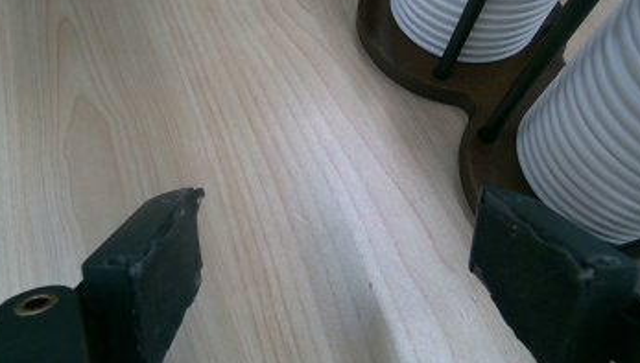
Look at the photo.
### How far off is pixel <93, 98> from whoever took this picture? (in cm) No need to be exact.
20 centimeters

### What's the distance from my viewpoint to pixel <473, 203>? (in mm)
172 millimeters

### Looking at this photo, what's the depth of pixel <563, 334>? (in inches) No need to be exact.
3 inches

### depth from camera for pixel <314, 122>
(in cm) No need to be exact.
19 centimeters

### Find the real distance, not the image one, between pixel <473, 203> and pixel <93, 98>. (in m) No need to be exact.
0.19 meters

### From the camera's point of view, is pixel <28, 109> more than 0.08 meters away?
yes

